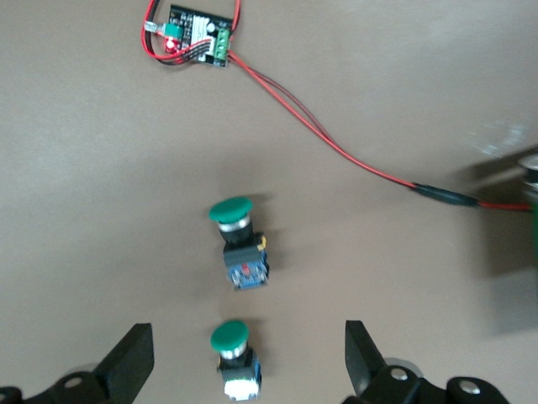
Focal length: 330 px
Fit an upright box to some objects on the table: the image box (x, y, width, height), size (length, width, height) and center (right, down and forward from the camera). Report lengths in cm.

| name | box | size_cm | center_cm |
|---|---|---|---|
| green push button switch | [208, 197, 45, 27] | [3.5, 1.4, 3.1] | [-3.2, 0.6, 28.4] |
| green push button switch | [211, 321, 38, 31] | [3.5, 1.1, 3.4] | [-3.9, 13.1, 32.3] |

